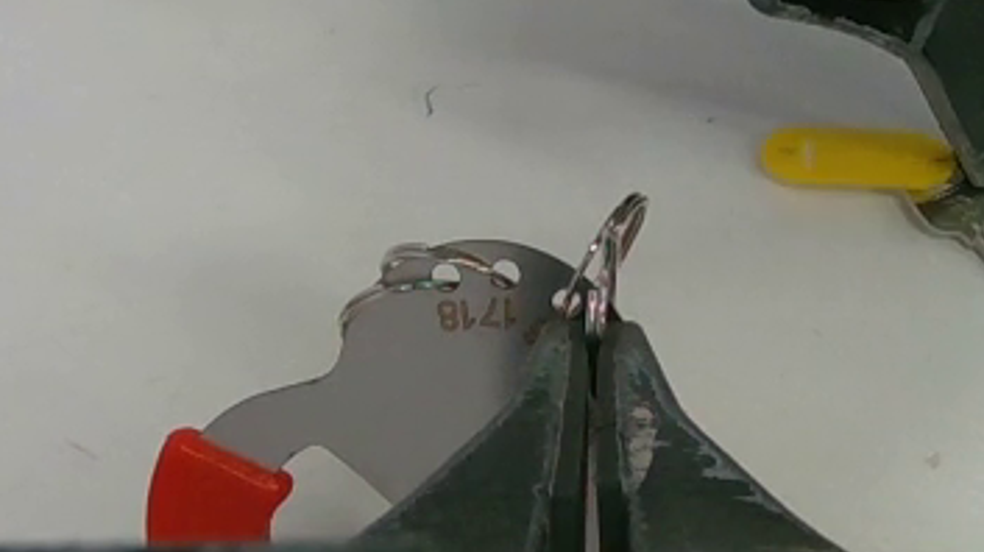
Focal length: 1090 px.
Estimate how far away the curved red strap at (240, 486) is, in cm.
17.1
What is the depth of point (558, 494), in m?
0.088
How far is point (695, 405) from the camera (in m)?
0.248
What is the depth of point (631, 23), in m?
0.312
